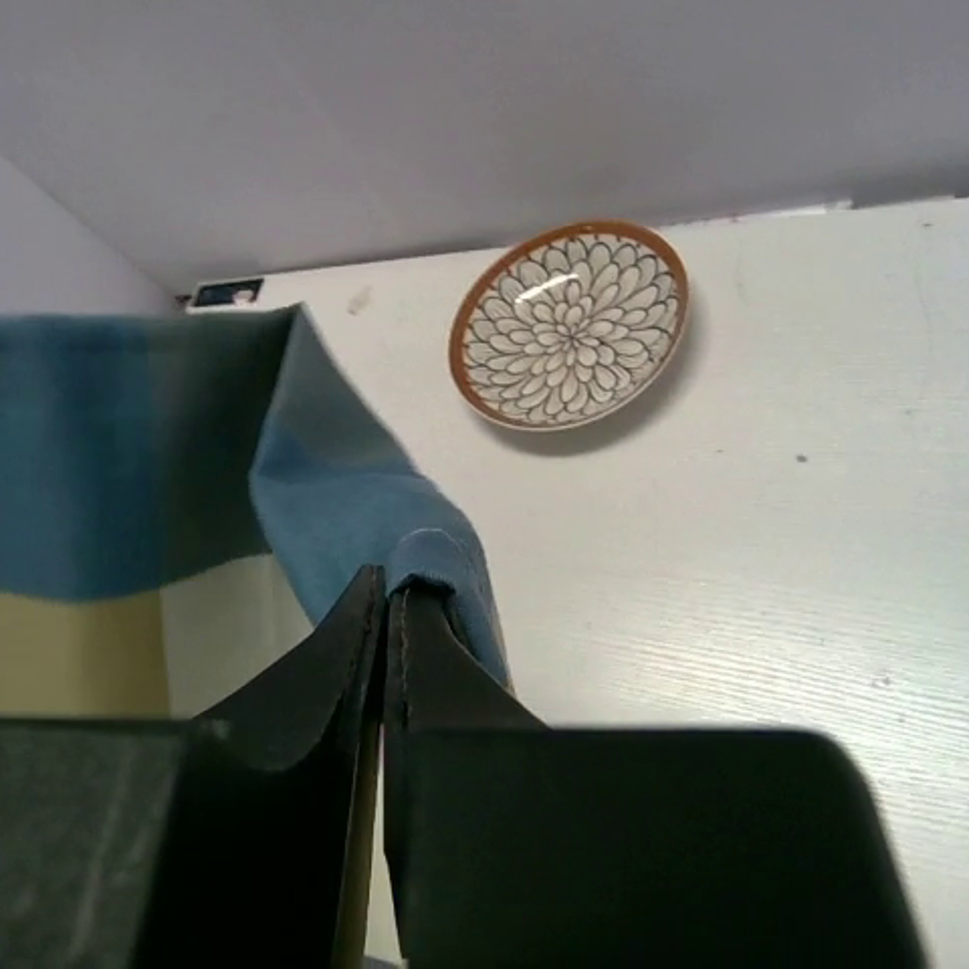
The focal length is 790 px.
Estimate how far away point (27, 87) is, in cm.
74.0
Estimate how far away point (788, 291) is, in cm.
60.7
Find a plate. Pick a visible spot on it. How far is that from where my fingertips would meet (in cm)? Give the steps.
Where the fingertips would meet: at (392, 585), depth ≈ 14.9 cm
Plate: at (572, 324), depth ≈ 68.3 cm
Ahead = object depth - fingertip depth = 68.3 - 14.9 = 53.4 cm
Right of the fingertips ≈ 13.2 cm
Down from the fingertips ≈ -16.6 cm
Total distance = sqrt(ahead^2 + right^2 + down^2) = sqrt(53.4^2 + 13.2^2 + (-16.6)^2) = 57.5 cm
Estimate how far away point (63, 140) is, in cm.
79.8
